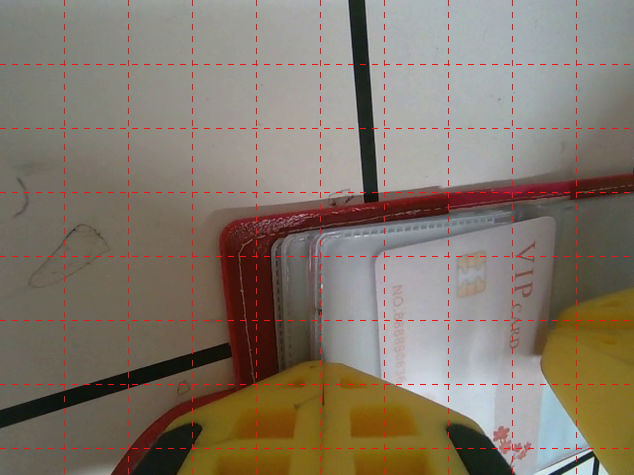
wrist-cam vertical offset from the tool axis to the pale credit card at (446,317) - 10mm up.
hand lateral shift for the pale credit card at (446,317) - 32mm right.
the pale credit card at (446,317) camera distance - 100mm.
